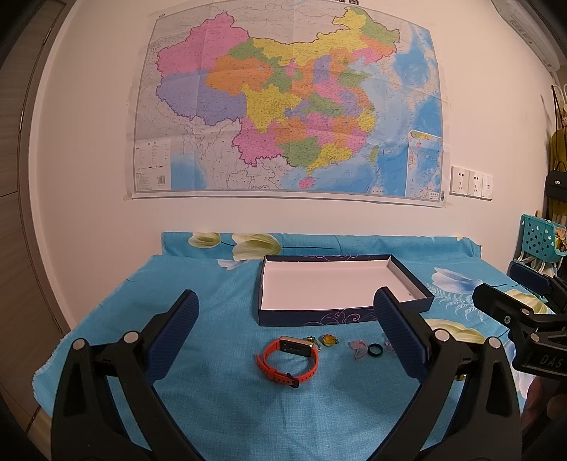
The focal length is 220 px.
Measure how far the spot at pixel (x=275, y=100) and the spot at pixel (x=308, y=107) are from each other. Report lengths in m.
0.083 meters
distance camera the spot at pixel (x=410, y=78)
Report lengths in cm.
43.0 centimeters
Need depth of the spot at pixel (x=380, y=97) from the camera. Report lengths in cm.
45.3 centimeters
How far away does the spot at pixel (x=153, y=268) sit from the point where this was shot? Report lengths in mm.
417 millimeters
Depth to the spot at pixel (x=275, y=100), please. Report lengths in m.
0.462 meters
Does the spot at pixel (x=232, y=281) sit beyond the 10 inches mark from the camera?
yes
